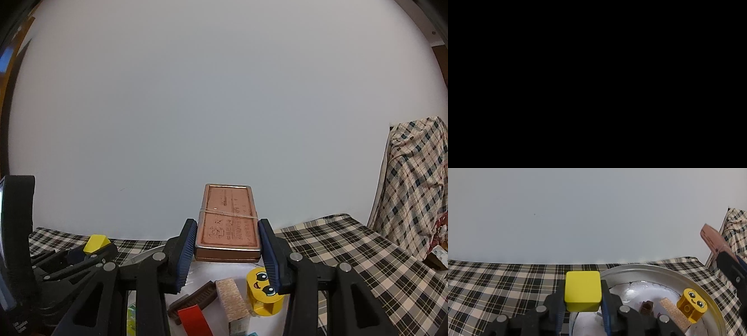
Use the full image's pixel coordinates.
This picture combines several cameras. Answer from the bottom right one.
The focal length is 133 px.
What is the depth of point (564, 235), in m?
0.33
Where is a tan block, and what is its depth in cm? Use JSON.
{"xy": [674, 314], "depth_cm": 15.7}
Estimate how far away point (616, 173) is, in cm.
27.2
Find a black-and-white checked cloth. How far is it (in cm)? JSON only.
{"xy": [478, 293], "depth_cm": 22.2}
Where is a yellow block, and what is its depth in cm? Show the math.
Location: (582, 292)
Edges: (564, 291), (601, 291)
Size in pixels = 601 − 564 = 37 px
True size ≈ 3.0 cm
Distance = focal length × true size ÷ size in pixels = 133 × 3.0 ÷ 37 = 10.8 cm
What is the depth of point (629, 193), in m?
0.30
